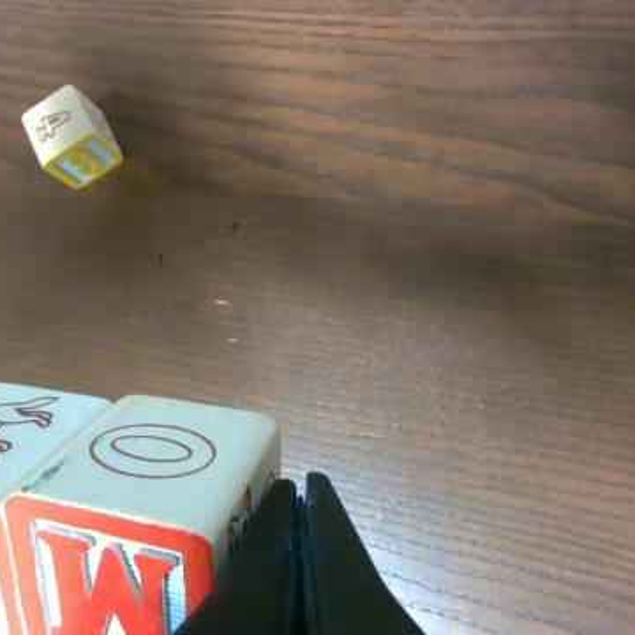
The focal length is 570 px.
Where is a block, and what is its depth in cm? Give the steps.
Position in the image: (134, 508)
Edges: (7, 515), (249, 515)
Apparent size = 249 - 7 = 242 px
Physical size ≈ 3.2 cm
Distance from the camera = focal length * physical size / apparent size = 570 * 3.2 / 242 = 7.5 cm
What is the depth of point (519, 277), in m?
0.226
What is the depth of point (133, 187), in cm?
27.8
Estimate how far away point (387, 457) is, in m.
0.227
